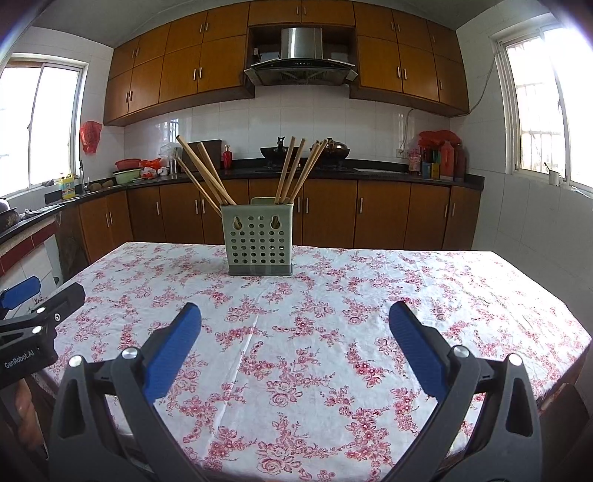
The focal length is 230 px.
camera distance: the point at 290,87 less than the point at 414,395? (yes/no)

no

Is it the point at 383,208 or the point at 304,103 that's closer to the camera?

the point at 383,208

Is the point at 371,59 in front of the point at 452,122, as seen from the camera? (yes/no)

yes

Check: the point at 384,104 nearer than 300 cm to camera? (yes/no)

yes

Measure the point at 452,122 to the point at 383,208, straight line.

around 141 cm

